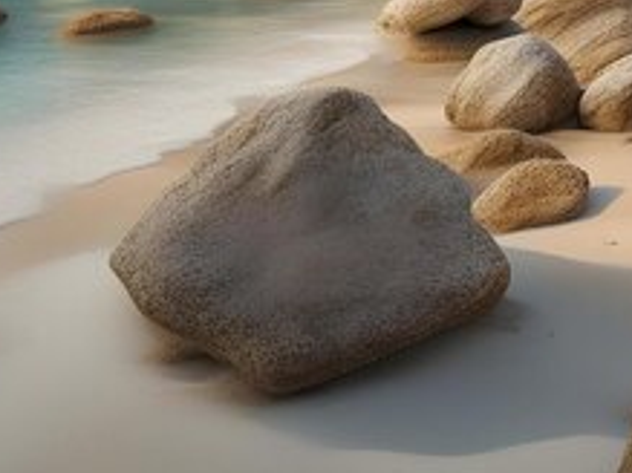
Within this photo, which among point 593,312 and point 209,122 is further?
point 209,122

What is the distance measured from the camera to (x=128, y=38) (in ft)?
43.9

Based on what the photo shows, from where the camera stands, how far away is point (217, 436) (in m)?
3.06

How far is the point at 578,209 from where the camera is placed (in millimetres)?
4975

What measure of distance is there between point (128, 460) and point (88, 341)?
867 millimetres

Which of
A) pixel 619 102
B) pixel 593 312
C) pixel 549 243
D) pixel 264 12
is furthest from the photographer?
pixel 264 12

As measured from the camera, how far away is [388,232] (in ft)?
11.7

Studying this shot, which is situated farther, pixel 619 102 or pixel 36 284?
pixel 619 102

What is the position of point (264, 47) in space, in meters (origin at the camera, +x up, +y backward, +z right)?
(2.81, -12.54, -0.79)

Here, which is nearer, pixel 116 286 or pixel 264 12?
pixel 116 286

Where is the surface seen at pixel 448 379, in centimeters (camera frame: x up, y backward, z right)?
(-52, -342, 47)

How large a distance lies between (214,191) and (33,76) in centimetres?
751

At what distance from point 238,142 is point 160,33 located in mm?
10717

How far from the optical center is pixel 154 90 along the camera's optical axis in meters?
9.52

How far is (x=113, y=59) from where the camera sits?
11.6 metres

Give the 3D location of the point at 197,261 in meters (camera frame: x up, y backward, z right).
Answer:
(-0.09, -3.40, -0.48)

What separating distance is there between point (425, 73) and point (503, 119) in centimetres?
357

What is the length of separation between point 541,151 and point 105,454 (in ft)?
12.8

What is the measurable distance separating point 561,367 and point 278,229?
3.84ft

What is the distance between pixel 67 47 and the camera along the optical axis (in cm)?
1243

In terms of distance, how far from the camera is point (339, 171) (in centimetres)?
372

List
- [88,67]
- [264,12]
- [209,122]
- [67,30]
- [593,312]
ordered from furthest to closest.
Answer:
[264,12] > [67,30] > [88,67] > [209,122] > [593,312]

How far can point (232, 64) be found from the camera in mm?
11182
